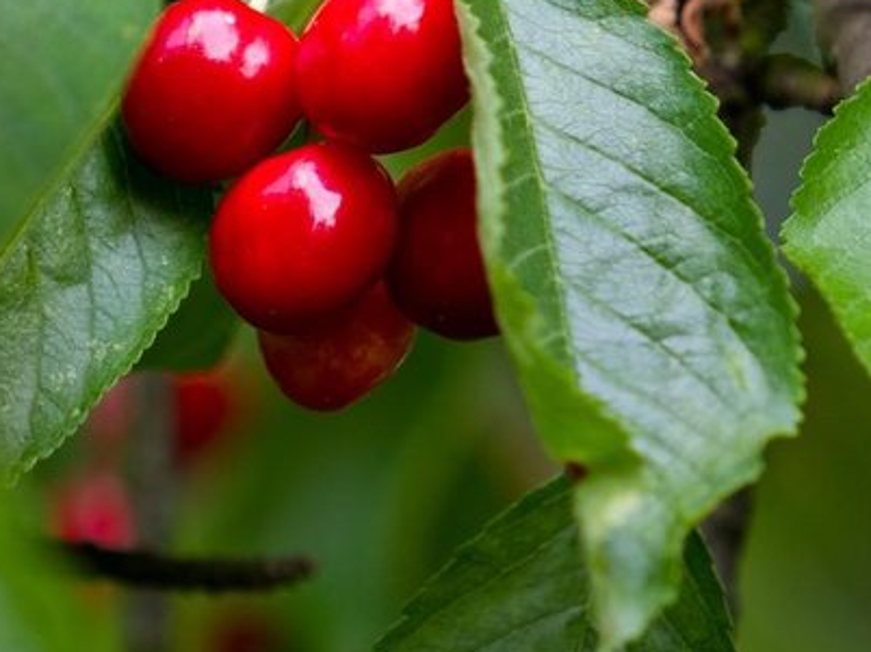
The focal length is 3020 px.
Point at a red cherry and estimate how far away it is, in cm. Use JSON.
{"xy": [211, 89], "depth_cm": 35.8}
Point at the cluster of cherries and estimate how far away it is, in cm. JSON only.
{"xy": [328, 189], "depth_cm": 35.2}
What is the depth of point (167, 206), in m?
0.372
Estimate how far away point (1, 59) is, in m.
0.300
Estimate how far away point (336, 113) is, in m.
0.353
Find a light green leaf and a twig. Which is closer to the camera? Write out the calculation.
Light green leaf: at (622, 267), depth ≈ 33.8 cm
Twig: at (187, 570), depth ≈ 44.0 cm
Depths: 33.8 < 44.0
Closer: light green leaf
